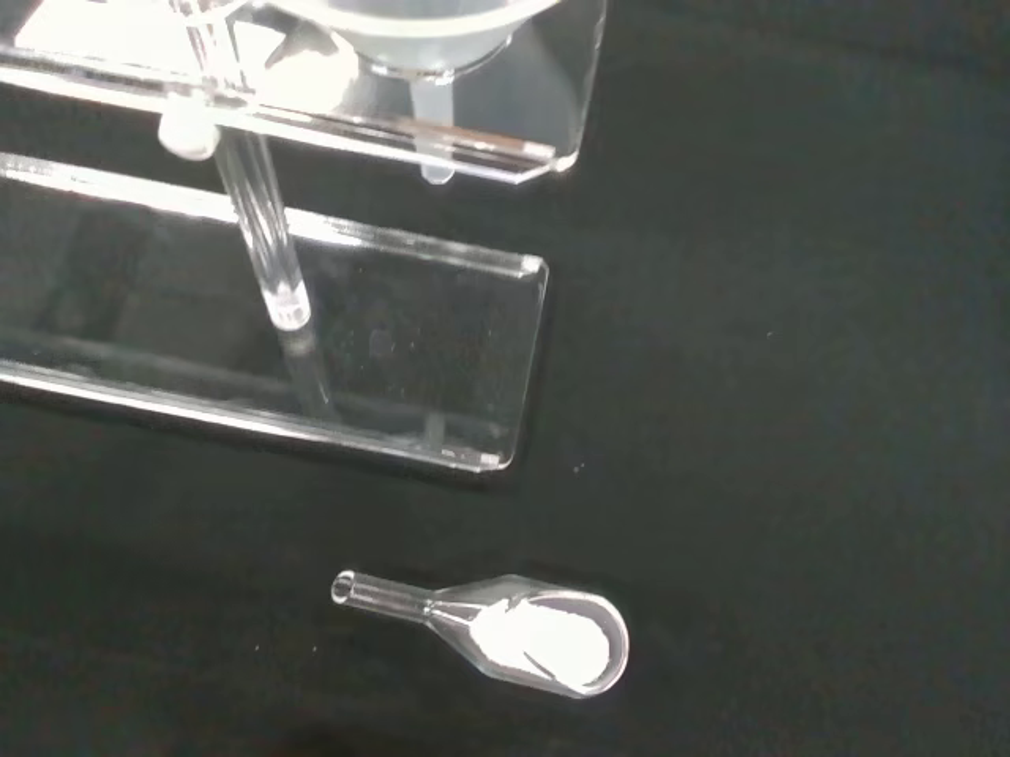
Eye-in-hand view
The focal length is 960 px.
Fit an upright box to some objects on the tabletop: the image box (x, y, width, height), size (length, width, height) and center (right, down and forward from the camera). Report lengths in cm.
1. clear glass scoop: [331, 571, 299, 128]; [10.7, 3.4, 1.9]; [-1.0, 8.7, 34.5] cm

